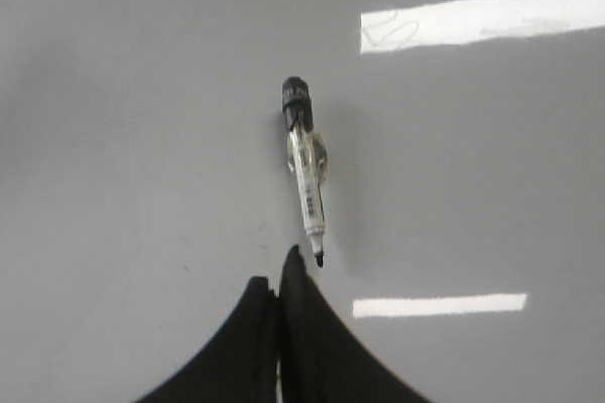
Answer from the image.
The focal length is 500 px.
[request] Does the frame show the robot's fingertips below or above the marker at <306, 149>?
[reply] below
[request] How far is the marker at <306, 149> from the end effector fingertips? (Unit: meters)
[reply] 0.250
